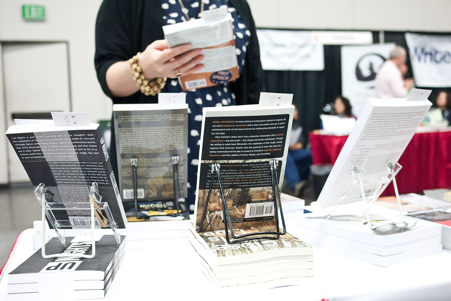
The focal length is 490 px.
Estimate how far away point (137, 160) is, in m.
0.870
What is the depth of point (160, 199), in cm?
90.1
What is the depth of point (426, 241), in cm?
80.5
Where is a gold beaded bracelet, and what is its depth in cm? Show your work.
Pixel: (144, 82)
Edge pixels: (128, 60), (158, 93)
Apparent span = √((158 − 128)² + (93 − 60)²) = 45 px
Actual span ≈ 8.9 cm
Distance from the camera = focal length × actual span / apparent span = 490 × 8.9 / 45 = 96.9 cm
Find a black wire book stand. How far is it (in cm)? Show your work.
Pixel: (227, 213)
Edge pixels: (207, 198), (283, 218)
Apparent span = √((283 − 207)² + (218 − 198)²) = 79 px
Actual span ≈ 12.1 cm
Distance from the camera = focal length × actual span / apparent span = 490 × 12.1 / 79 = 75.1 cm
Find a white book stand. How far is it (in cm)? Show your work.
Pixel: (70, 224)
Edge pixels: (41, 217), (113, 220)
Apparent span = √((113 − 41)² + (220 − 217)²) = 72 px
Actual span ≈ 11.2 cm
Distance from the camera = focal length × actual span / apparent span = 490 × 11.2 / 72 = 76.2 cm
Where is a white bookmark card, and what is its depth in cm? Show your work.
Pixel: (70, 118)
Edge pixels: (52, 117), (89, 119)
Apparent span = √((89 − 52)² + (119 − 117)²) = 37 px
Actual span ≈ 5.2 cm
Distance from the camera = focal length × actual span / apparent span = 490 × 5.2 / 37 = 68.9 cm
